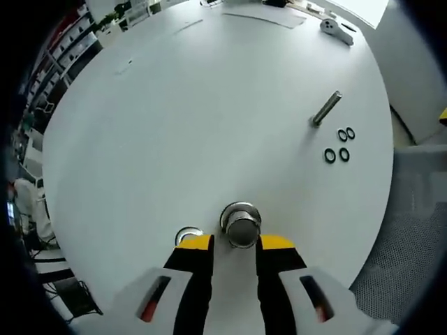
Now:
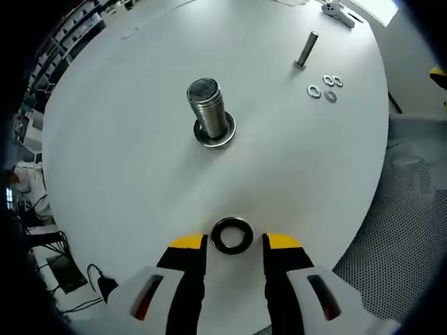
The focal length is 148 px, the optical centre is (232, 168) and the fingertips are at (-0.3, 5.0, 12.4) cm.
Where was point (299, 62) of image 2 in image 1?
[315, 120]
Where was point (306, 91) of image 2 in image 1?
[323, 156]
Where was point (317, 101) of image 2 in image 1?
[332, 164]
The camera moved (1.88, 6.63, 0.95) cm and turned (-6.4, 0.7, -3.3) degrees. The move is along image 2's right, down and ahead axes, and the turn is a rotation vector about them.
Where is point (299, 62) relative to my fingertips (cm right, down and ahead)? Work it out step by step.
Match in image 1: (315, 120)
Lens distortion: too large to triangulate
Depth ≈ 14.0 cm
Right of the camera ≈ 8.7 cm
Down from the camera ≈ -13.8 cm
From the fingertips = (right, down, depth) − fingertips = (8.7, -13.8, 14.0) − (-0.3, 5.0, 12.4) = (9.0, -18.8, 1.6) cm
Between the fingers? no
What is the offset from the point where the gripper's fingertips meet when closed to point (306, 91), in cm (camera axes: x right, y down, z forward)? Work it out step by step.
Match in image 1: (323, 156)
Lens distortion: too large to triangulate
Depth ≈ 14.2 cm
Right of the camera ≈ 8.9 cm
Down from the camera ≈ -9.2 cm
From the fingertips = (right, down, depth) − fingertips = (8.9, -9.2, 14.2) − (-0.3, 5.0, 12.4) = (9.2, -14.2, 1.8) cm
Between the fingers? no
